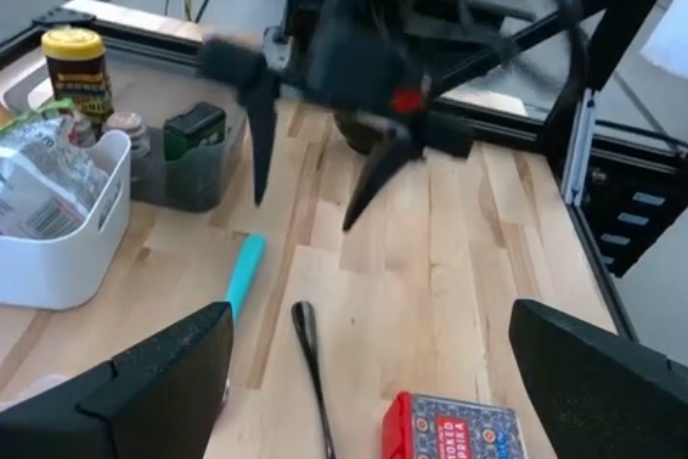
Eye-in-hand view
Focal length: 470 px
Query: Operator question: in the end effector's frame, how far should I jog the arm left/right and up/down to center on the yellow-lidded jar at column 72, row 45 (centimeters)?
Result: Left: 24.4 cm / up: 7.7 cm.
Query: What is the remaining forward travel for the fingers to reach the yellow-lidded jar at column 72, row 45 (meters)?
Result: ~0.347 m.
